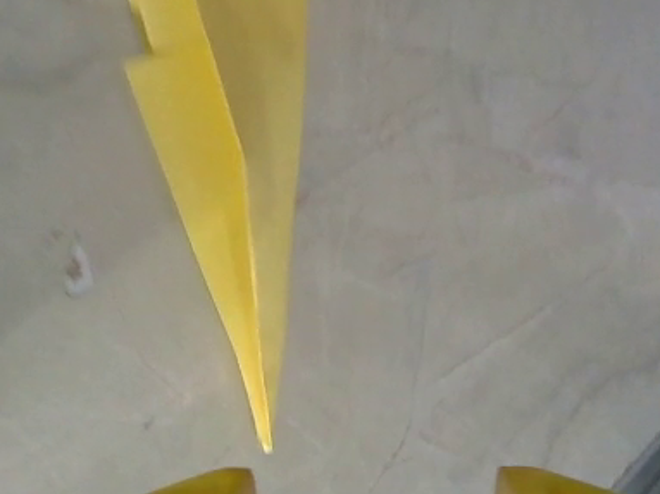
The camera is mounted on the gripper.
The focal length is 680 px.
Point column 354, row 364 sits 181 millimeters from the camera.
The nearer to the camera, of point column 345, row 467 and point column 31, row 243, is point column 31, row 243.
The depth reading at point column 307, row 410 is 172 millimeters.
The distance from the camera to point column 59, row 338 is 133 millimeters.
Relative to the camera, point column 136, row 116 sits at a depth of 140 millimeters.
